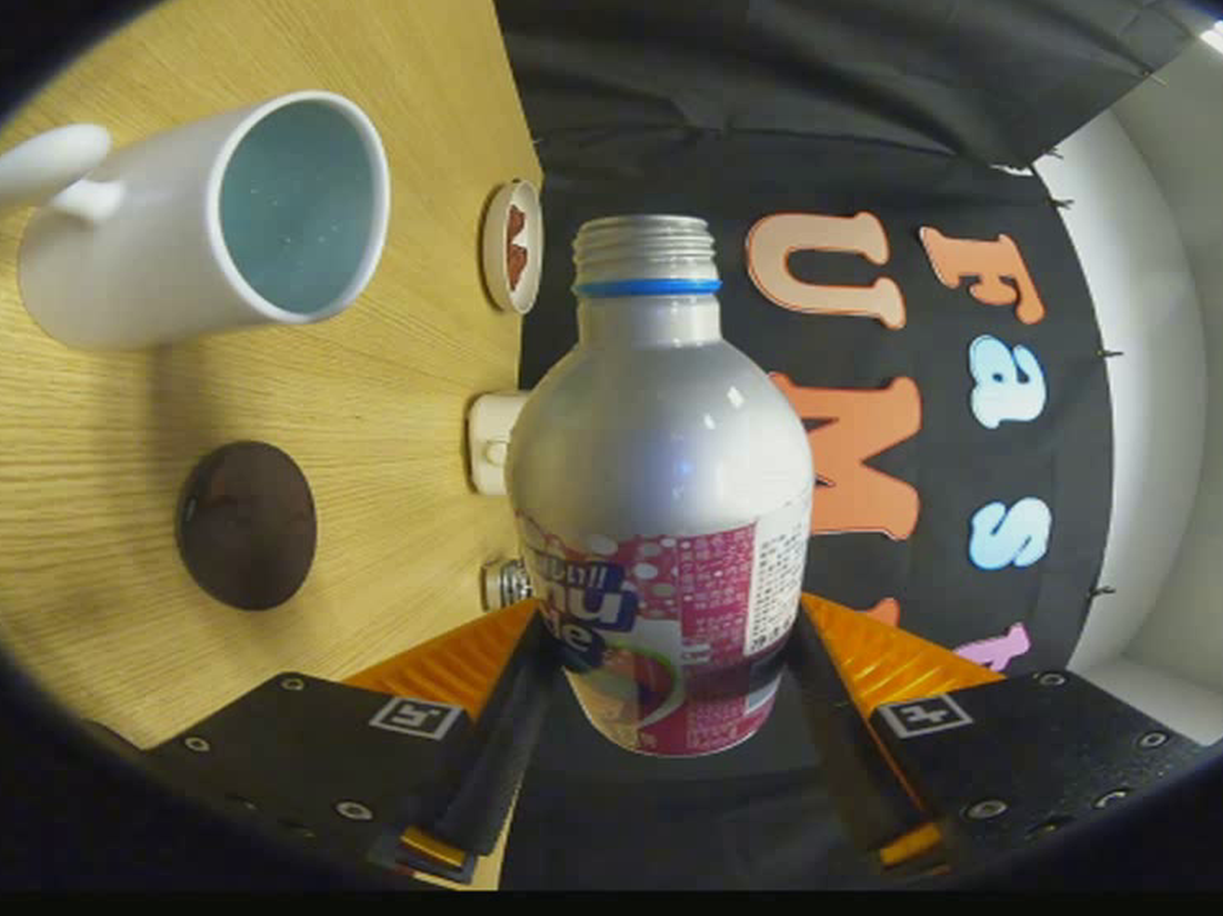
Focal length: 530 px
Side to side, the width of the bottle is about 2.4 inches.
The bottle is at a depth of 3.6 inches.
